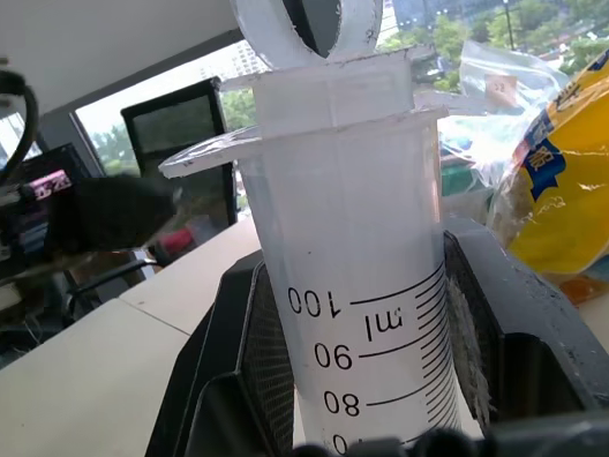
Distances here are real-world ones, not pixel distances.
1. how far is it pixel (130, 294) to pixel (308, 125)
They're about 21.6 inches apart.
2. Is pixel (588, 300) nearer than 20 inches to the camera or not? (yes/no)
Yes
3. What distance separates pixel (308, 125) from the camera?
2.7 inches or so.
